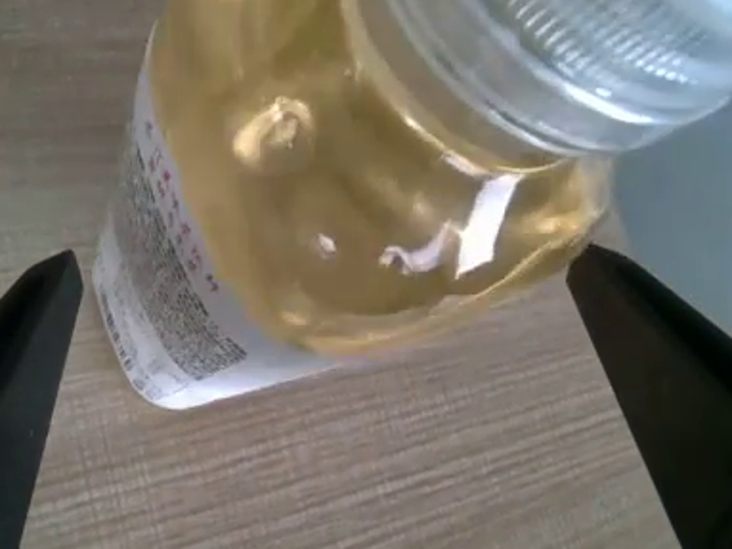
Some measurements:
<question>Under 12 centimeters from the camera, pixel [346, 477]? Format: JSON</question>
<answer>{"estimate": false}</answer>
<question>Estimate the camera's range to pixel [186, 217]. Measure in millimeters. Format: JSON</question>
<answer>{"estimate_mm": 90}</answer>
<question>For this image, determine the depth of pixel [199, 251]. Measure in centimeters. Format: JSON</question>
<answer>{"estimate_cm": 9.2}</answer>
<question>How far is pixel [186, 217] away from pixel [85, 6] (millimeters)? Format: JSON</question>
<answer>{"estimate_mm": 181}</answer>
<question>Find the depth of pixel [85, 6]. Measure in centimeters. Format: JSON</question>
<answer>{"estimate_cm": 22.5}</answer>
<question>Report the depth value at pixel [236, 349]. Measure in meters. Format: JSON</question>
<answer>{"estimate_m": 0.106}</answer>
